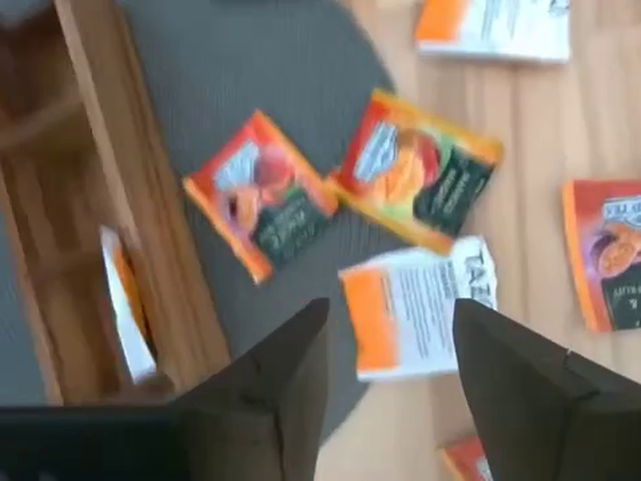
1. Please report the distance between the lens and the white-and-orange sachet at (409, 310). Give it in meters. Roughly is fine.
0.22
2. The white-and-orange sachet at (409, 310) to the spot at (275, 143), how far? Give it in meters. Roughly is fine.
0.12
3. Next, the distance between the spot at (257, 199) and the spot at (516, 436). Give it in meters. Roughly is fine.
0.20
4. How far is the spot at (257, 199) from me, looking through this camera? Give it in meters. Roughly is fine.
0.25
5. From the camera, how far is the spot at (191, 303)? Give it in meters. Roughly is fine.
0.25
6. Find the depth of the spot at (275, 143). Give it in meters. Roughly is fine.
0.25
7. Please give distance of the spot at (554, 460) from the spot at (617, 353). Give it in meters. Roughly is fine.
0.18
